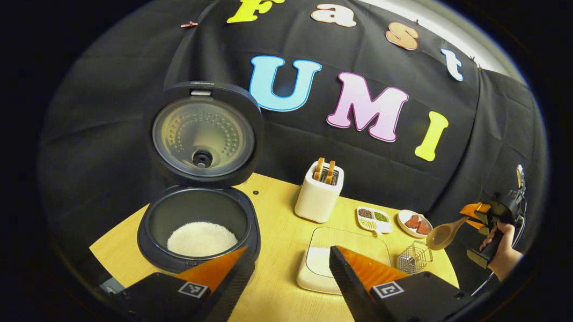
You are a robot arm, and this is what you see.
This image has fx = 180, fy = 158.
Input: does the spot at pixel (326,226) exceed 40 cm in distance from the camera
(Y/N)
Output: Y
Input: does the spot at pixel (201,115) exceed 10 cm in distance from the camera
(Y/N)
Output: Y
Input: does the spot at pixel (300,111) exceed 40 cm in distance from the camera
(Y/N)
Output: Y
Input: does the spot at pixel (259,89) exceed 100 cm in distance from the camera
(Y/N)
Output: N
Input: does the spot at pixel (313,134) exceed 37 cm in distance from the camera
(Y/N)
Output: Y
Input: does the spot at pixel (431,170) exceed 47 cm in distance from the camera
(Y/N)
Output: Y
